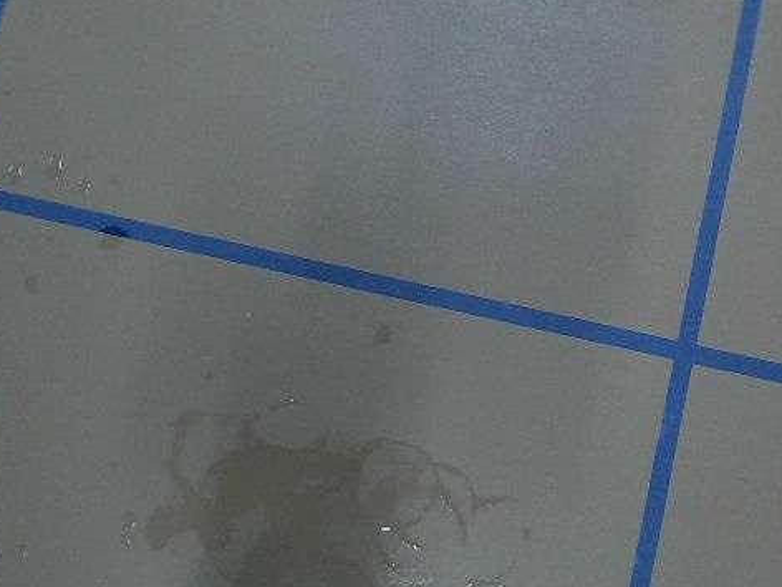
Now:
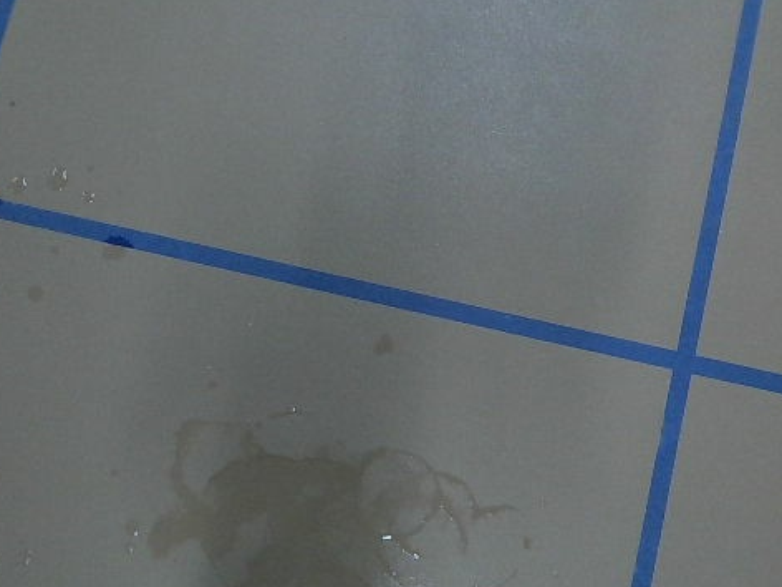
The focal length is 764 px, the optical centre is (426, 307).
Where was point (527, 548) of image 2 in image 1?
[527, 539]
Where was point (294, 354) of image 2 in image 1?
[292, 344]
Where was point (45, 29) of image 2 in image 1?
[41, 17]
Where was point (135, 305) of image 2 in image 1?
[132, 296]
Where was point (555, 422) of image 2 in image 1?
[555, 412]
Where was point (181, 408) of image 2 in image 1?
[179, 399]
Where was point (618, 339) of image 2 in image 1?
[619, 328]
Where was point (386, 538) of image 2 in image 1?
[385, 529]
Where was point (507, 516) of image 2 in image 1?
[507, 507]
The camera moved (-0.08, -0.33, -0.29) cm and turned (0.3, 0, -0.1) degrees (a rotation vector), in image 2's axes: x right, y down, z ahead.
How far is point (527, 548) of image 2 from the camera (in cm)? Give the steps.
Match in image 1: (527, 539)
Lens distortion: small
Without the rotation = (527, 539) rotated by (-0.3, 0, 0.1) degrees = (527, 544)
Disparity in y = 544 - 548 = -4 px, too small to triangulate
Depth by eye ≈ 39.1 cm
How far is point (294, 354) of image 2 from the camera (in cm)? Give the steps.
Match in image 1: (292, 344)
Lens distortion: small
Without the rotation = (292, 344) rotated by (-0.3, 0, 0.1) degrees = (292, 348)
Disparity in y = 348 - 354 = -6 px, too small to triangulate
Depth by eye ≈ 39.9 cm
